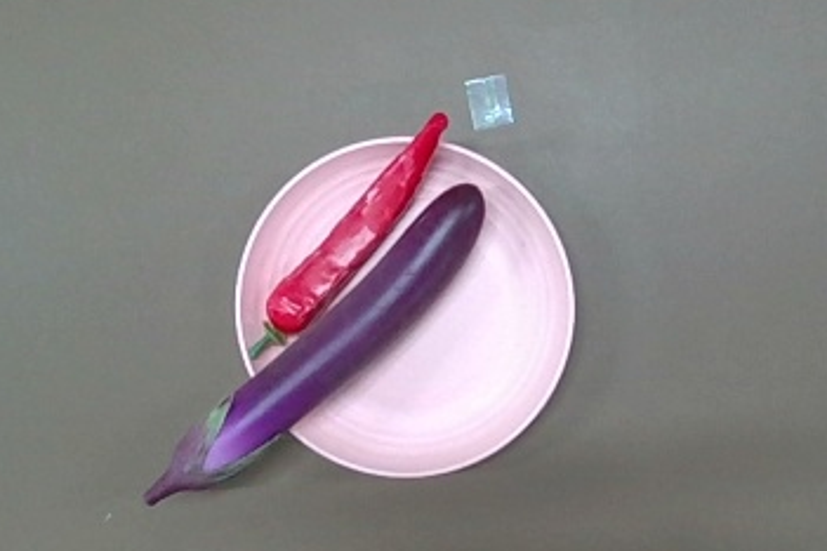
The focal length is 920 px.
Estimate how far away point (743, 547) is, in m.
0.552
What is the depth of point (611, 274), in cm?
54.7
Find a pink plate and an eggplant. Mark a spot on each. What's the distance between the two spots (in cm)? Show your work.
Pink plate: at (467, 380), depth: about 54.5 cm
Eggplant: at (408, 279), depth: about 50.3 cm
Difference across the image: about 6.6 cm
Depth difference = 54.5 - 50.3 = 4.2 cm
Distance = sqrt(difference across the image^2 + depth difference^2) = sqrt(6.6^2 + 4.2^2) = 7.8 cm
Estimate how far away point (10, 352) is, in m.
0.566
